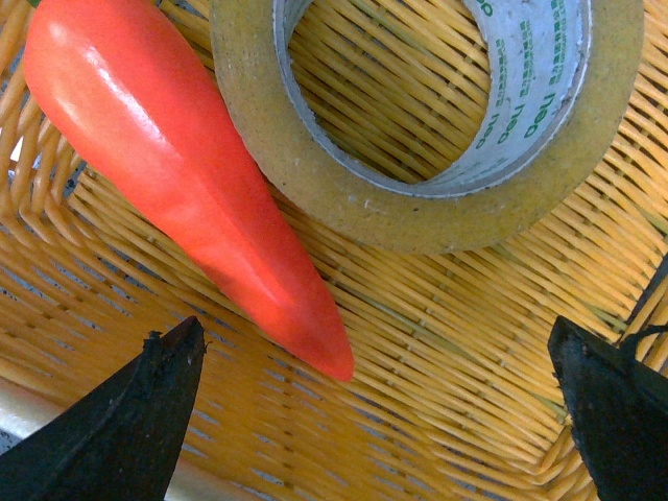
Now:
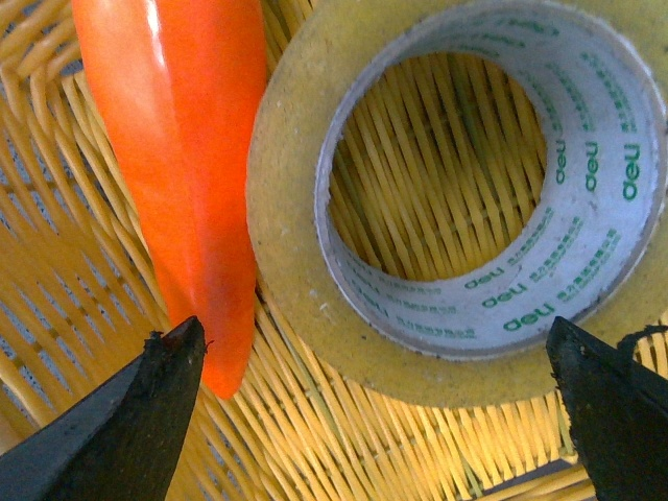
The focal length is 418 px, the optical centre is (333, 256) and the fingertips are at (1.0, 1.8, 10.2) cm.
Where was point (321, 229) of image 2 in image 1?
[324, 141]
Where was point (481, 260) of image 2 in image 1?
[475, 124]
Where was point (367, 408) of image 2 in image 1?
[471, 312]
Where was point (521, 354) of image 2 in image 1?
[552, 141]
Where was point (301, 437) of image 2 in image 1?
[435, 378]
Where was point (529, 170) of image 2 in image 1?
[461, 28]
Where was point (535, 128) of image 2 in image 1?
out of view
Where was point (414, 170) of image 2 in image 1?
[372, 90]
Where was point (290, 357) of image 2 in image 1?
[380, 312]
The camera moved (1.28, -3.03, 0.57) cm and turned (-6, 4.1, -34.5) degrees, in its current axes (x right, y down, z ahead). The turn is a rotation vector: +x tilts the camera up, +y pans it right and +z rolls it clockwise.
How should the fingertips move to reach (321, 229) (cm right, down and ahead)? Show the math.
Match in image 1: (324, 141)
Lens distortion: small
Corrected for the turn = (324, 141) rotated by (6, -4.1, 34.5) degrees = (377, 102)
Disparity in y = 102 − 229 = -127 px
Pixels from centre = 102 − 256 = -154 px
Depth = (focal length × move down − pixels from centre × move ahead) / disparity = (418 × (-3.03) − (-154) × 0.57) / (-127) = (-1266.54 − (-87.78)) / (-127) = -1178.76 / (-127) = 9.3 cm
Right of the camera = (x − centre x) × depth / focal length = (321 − 333) × 9.3 / 418 = -0.3 cm
Down from the camera = (y − centre y) × depth / focal length = (229 − 256) × 9.3 / 418 = -0.6 cm
From the fingertips = (right, down, depth) − fingertips = (-0.3, -0.6, 9.3) − (1.0, 1.8, 10.2) = (-1.3, -2.4, -0.9) cm
Between the fingers? no
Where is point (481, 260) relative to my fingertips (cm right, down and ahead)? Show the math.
Match in image 1: (475, 124)
Lens distortion: small
Corrected for the turn = (475, 124) rotated by (6, -4.1, 34.5) degrees = (509, 178)
Disparity in y = 178 − 260 = -82 px
Pixels from centre = 178 − 256 = -78 px
Depth = (focal length × move down − pixels from centre × move ahead) / disparity = (418 × (-3.03) − (-78) × 0.57) / (-82) = (-1266.54 − (-44.46)) / (-82) = -1222.08 / (-82) = 14.9 cm
Right of the camera = (x − centre x) × depth / focal length = (481 − 333) × 14.9 / 418 = 5.3 cm
Down from the camera = (y − centre y) × depth / focal length = (260 − 256) × 14.9 / 418 = 0.1 cm
From the fingertips = (right, down, depth) − fingertips = (5.3, 0.1, 14.9) − (1.0, 1.8, 10.2) = (4.3, -1.7, 4.7) cm
Between the fingers? no
